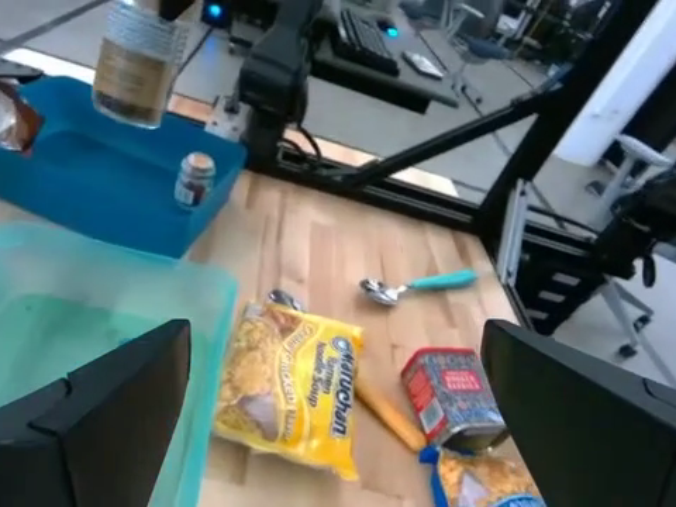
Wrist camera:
(1) Is the distance from the camera to the spot at pixel 152,482 smaller than the distance from the camera to the spot at pixel 364,296? Write 1 for yes and 0 for no.
Solution: 1
(2) What's the distance to the small spice jar at 195,179 from the camera position? Report lengths in meters. Leave out the unit.
Solution: 0.496
(3) distance camera the spot at pixel 65,431
Report lengths in meters. Leave out the unit.
Solution: 0.056
(4) Depth-wise, the spot at pixel 355,348 or the spot at pixel 647,307: which comes first?
Solution: spot at pixel 355,348
(5) Check whether the spot at pixel 348,61 lies at a greater depth than the spot at pixel 290,396. Write 1 for yes and 0 for no.
Solution: 1
